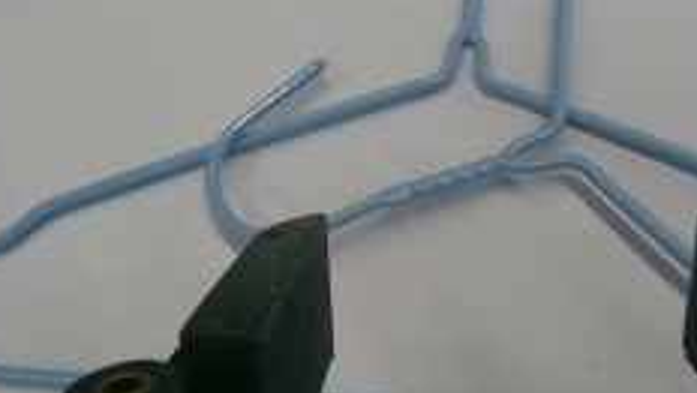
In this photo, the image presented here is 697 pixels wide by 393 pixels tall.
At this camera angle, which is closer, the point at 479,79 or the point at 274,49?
the point at 479,79

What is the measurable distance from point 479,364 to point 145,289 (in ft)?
0.31

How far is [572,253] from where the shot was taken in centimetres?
16.5

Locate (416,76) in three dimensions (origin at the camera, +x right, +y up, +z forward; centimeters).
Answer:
(2.2, 3.7, 20.3)

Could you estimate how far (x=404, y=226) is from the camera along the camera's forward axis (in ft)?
0.59

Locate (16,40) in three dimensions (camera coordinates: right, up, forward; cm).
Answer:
(-11.4, 5.4, 25.0)

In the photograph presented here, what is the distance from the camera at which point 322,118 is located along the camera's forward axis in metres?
0.20

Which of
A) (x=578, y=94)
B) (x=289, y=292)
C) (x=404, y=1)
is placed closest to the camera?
(x=289, y=292)

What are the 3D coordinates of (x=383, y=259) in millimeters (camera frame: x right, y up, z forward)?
(10, -17, 177)

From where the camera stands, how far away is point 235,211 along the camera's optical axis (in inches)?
7.70

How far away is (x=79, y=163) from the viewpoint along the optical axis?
0.713ft

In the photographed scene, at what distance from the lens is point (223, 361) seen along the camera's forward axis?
0.224 feet

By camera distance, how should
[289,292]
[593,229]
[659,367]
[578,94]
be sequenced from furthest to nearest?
[578,94] > [593,229] > [659,367] > [289,292]

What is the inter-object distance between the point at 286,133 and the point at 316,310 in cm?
12.0

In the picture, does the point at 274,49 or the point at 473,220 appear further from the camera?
the point at 274,49

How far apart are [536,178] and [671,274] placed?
0.04 meters

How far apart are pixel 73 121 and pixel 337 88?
8.7 centimetres

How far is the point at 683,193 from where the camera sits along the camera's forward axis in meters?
0.17

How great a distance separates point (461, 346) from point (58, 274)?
4.64 inches

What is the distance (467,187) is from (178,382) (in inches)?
4.98

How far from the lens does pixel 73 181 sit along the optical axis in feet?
0.70

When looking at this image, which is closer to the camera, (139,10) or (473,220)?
(473,220)

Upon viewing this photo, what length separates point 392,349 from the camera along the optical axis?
16.5cm
